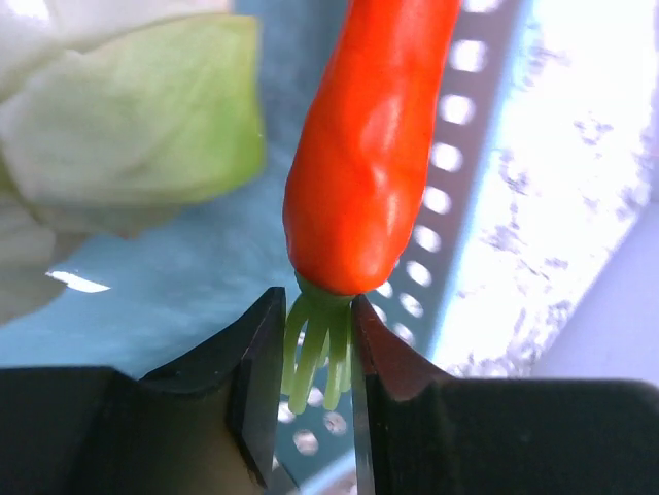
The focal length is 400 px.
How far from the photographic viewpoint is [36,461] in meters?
0.03

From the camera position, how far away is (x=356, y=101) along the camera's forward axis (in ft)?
0.32

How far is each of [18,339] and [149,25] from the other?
115 millimetres

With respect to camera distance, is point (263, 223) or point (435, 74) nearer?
point (435, 74)

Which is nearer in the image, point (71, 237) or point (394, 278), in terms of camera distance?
point (71, 237)

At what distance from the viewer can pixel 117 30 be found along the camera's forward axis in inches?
4.66

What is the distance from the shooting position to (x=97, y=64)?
0.12 m

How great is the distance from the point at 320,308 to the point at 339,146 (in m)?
0.05

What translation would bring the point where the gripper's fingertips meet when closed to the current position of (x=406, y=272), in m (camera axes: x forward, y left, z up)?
(0.006, -0.035, 0.011)

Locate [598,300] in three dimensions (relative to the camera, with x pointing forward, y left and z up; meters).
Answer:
(0.659, -0.440, -0.079)

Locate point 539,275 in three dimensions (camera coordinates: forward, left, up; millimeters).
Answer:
(460, -237, -27)

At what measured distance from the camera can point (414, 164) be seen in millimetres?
104

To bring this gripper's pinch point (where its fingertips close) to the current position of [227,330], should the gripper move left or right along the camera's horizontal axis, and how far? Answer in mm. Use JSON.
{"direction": "left", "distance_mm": 20}

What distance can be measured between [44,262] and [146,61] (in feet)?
0.24

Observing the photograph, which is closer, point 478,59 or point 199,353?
point 199,353

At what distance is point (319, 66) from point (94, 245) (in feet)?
0.36

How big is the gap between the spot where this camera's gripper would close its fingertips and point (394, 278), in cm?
3.4

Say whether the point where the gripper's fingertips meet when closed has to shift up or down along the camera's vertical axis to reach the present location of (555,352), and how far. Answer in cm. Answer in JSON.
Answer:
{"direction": "down", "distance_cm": 14.7}

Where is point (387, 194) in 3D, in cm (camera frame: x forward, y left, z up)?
(10.2, -1.4, 1.5)

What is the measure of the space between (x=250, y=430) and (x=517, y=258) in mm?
373

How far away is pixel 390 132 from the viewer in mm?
98

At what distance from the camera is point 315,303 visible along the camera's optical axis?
0.400ft

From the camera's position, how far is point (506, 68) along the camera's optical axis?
0.11 m

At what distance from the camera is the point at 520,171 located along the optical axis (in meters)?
0.32

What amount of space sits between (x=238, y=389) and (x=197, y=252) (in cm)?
10.7

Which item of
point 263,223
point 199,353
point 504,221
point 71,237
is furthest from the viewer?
point 504,221

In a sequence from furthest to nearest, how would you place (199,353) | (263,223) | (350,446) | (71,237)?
1. (263,223)
2. (350,446)
3. (71,237)
4. (199,353)
